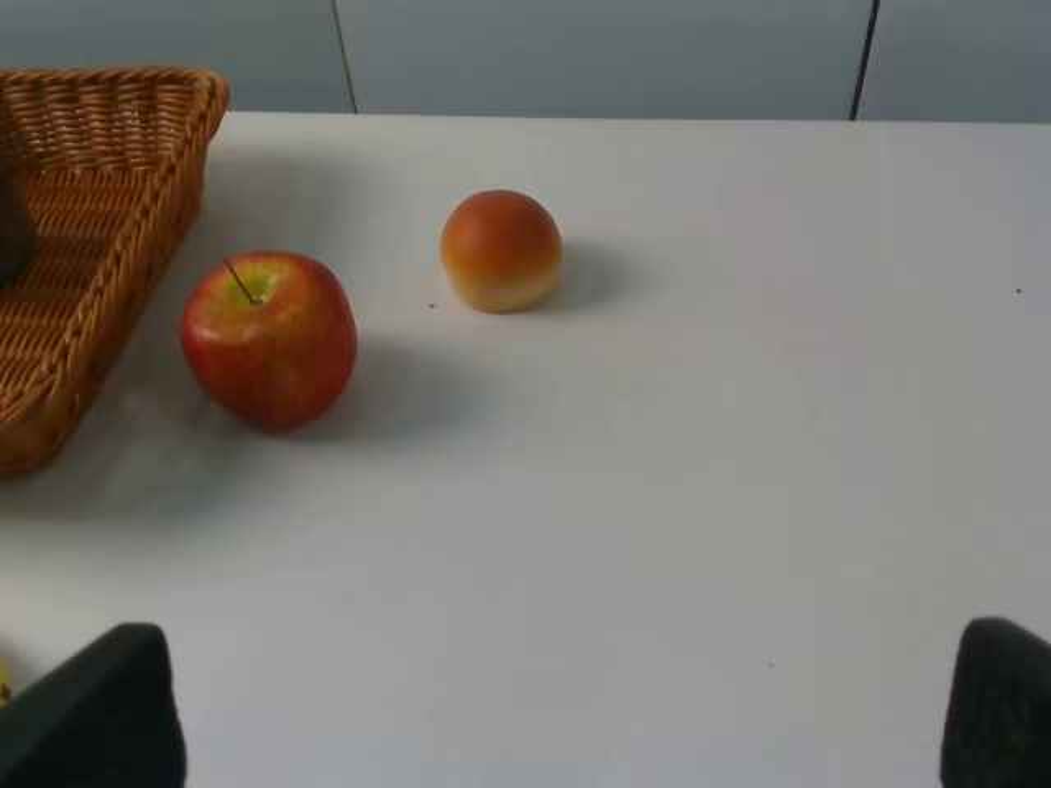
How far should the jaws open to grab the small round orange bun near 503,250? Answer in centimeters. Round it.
Maybe 7 centimeters.
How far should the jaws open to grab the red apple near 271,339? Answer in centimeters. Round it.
Maybe 8 centimeters.
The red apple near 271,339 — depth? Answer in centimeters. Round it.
That's 44 centimeters.
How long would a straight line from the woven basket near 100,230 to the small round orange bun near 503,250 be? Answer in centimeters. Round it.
Estimated: 25 centimeters.
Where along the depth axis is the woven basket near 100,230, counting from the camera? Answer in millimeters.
The woven basket near 100,230 sits about 587 millimeters away.
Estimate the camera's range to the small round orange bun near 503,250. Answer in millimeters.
Roughly 516 millimeters from the viewpoint.
